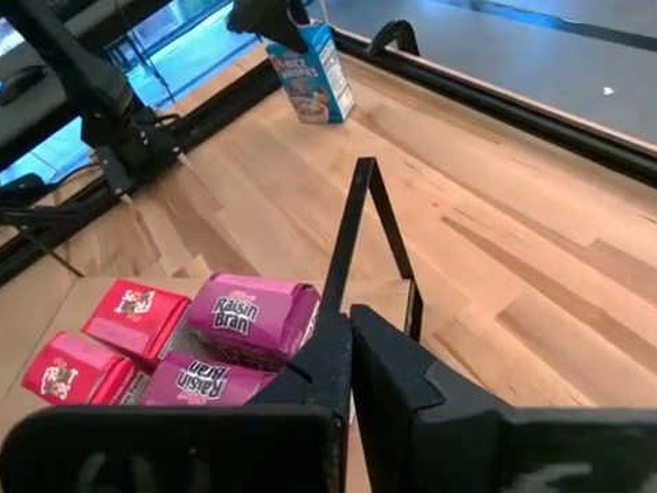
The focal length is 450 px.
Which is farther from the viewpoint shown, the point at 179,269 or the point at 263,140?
the point at 263,140

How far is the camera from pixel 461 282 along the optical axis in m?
0.404

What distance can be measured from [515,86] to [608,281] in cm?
176.6

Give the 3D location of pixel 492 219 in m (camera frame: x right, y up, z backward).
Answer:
(0.156, 0.026, -0.435)

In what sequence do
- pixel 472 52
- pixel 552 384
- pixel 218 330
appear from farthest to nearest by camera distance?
pixel 472 52 → pixel 552 384 → pixel 218 330

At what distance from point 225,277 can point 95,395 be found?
0.324ft

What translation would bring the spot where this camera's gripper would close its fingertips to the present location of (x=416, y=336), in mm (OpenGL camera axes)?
(69, -57, -270)

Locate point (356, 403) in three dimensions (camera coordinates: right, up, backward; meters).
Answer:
(0.006, -0.032, -0.091)

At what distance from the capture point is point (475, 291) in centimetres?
39.4

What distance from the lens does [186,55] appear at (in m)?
3.116

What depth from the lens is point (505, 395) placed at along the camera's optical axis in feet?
1.101

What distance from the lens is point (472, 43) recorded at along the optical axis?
2199 millimetres

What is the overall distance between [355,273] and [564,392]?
0.670 ft

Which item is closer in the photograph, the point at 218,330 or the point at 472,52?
the point at 218,330

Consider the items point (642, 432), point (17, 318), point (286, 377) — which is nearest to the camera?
point (642, 432)

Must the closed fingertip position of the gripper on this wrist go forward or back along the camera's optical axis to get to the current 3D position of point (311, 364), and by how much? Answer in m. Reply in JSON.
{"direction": "back", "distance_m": 0.037}

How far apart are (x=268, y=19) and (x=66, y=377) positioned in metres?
0.381

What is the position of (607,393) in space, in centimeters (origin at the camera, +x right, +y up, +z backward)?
(19.3, -10.2, -31.6)

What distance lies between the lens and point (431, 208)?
0.466 metres

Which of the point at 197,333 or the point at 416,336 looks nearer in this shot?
the point at 197,333

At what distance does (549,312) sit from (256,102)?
0.547 m

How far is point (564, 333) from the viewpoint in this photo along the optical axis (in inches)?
13.73

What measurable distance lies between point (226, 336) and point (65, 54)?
20.13 inches

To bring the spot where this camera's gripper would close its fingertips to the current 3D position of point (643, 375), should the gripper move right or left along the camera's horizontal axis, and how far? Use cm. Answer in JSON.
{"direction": "right", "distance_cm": 21.3}

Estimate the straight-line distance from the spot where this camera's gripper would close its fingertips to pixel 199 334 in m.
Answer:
0.169

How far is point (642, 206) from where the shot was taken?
39.2cm

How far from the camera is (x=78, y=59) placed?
56.0 cm
